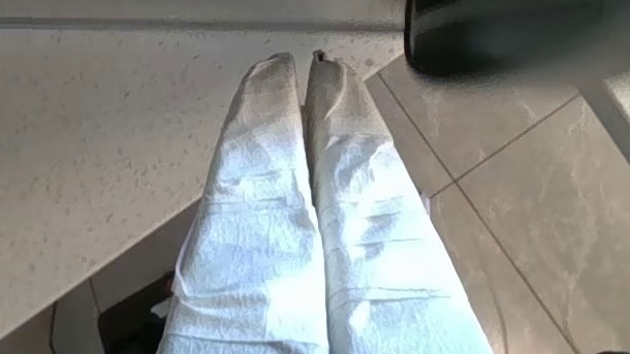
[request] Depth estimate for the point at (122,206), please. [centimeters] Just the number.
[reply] 36.5
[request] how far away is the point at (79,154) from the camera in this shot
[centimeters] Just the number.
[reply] 35.7
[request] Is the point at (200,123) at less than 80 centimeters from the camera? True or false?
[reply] True.
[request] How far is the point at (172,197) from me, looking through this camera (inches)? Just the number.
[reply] 14.4
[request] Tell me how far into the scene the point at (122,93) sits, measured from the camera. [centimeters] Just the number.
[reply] 35.3
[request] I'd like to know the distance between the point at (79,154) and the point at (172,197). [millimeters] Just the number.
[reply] 58
